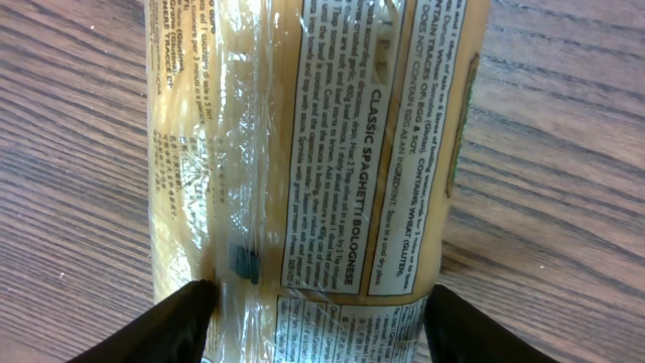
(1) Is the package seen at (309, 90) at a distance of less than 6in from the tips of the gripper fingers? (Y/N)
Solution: Y
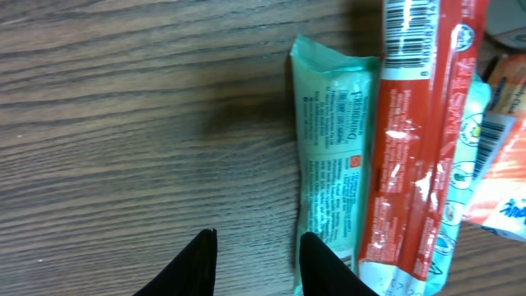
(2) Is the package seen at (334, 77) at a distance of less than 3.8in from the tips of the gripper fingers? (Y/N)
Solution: Y
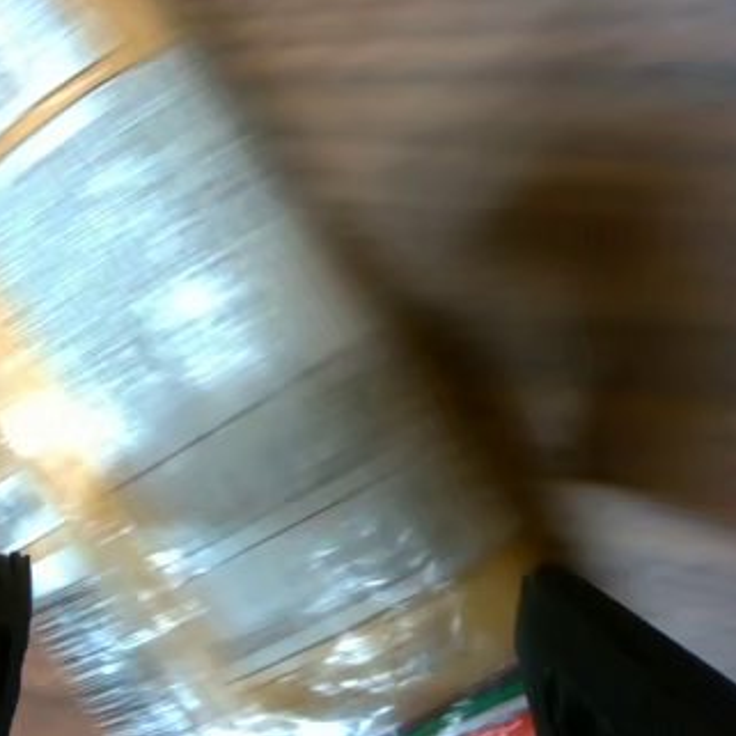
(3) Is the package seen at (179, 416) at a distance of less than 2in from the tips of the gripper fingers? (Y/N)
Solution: Y
